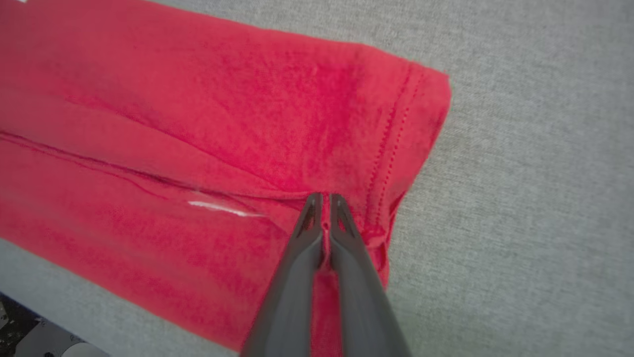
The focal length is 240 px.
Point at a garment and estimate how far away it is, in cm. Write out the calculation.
Location: (185, 117)
Endpoints: (171, 320), (230, 21)
Size in the image = sqrt((230 - 171)^2 + (320 - 21)^2) = 305 px
Actual size ≈ 14.4 cm
Distance from the camera = focal length * actual size / size in the image = 240 * 14.4 / 305 = 11.3 cm
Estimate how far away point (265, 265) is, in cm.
10.6
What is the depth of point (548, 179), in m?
0.103
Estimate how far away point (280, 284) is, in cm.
6.2
